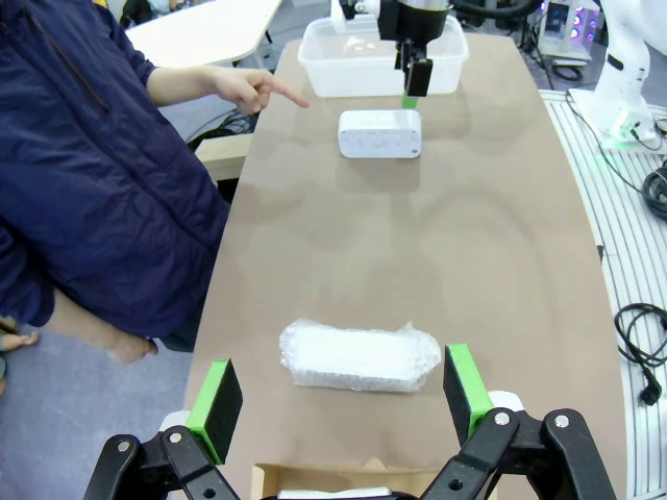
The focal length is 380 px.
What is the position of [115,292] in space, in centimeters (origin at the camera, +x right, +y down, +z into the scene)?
(-35.2, 5.7, 53.1)

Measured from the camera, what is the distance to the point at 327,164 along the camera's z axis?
644 millimetres

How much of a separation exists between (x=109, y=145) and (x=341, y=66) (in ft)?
1.402

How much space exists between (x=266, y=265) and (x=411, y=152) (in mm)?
302

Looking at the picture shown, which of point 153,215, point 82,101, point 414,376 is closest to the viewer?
point 414,376

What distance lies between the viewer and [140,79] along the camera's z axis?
573 millimetres

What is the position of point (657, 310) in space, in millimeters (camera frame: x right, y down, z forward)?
(609, 104, 527)

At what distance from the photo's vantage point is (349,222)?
57.6 cm

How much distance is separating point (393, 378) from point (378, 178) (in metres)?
0.347

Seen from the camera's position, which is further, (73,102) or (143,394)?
(143,394)

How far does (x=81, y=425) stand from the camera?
139.2cm

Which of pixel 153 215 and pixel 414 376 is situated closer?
pixel 414 376

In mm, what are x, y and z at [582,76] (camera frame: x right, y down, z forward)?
(1695, -1241, 2013)

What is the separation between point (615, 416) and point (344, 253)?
17.77 inches

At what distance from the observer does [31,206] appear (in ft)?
1.195

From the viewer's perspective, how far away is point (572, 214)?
0.526m

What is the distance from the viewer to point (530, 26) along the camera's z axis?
2.065 metres

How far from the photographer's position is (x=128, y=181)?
0.495 meters

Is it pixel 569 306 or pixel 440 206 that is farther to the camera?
pixel 440 206

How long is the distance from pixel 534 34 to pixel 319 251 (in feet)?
8.409

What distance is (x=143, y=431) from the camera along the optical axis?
135.9 centimetres

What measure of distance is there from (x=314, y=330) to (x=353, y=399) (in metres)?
0.109

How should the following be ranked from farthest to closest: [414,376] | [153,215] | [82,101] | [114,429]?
[114,429], [153,215], [82,101], [414,376]
